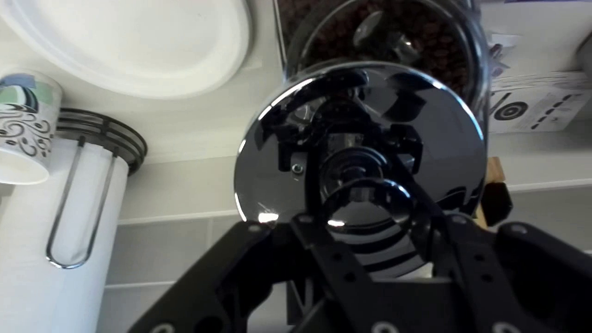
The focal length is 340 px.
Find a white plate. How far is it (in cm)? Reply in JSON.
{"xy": [153, 49], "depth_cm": 37.1}
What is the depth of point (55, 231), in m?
0.405
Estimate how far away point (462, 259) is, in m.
0.095
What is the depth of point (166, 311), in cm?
8.2
